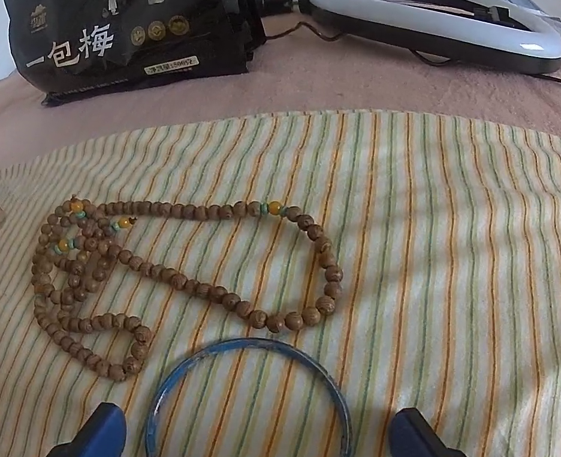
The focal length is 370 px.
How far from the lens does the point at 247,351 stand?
12.5 cm

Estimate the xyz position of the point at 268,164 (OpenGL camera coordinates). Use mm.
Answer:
(-6, 32, -184)

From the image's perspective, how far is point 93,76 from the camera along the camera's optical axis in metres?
0.28

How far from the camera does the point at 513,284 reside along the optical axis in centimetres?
12.4

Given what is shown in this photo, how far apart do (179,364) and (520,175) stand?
0.601 ft

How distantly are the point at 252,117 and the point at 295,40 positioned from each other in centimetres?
13.2

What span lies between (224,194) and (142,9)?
187 mm

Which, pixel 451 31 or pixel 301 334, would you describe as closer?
pixel 301 334

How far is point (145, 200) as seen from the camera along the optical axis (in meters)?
0.18

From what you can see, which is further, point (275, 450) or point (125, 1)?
point (125, 1)

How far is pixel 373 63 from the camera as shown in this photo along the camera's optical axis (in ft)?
0.82

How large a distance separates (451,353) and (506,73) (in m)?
0.24

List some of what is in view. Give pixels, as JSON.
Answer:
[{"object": "bangle", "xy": [249, 435]}]

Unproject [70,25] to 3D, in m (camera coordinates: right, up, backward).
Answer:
(-0.176, 0.192, -0.253)

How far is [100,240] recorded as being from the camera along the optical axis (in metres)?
0.17

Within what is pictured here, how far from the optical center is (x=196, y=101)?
9.87 inches

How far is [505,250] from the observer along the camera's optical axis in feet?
0.44
